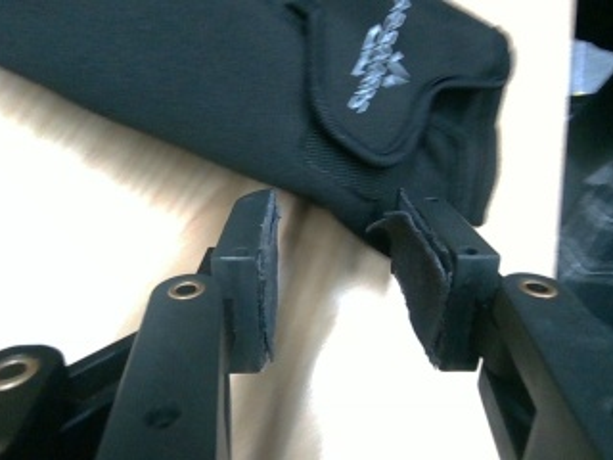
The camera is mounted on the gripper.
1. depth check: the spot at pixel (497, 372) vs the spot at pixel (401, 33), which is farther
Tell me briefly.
It's the spot at pixel (401, 33).
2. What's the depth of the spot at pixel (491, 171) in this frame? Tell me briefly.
I'd say 15.3 cm.
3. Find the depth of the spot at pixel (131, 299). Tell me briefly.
It's roughly 11.3 cm from the lens.
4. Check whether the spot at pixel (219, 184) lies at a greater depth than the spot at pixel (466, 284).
Yes
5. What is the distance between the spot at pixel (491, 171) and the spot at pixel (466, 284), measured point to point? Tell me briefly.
Around 8.8 cm, point to point.
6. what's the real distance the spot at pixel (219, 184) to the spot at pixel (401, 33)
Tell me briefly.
The distance is about 7.6 cm.
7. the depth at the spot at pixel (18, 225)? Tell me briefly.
Roughly 11.0 cm from the viewpoint.
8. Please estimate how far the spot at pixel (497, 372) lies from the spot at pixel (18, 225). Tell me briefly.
It comes to 12.0 cm.
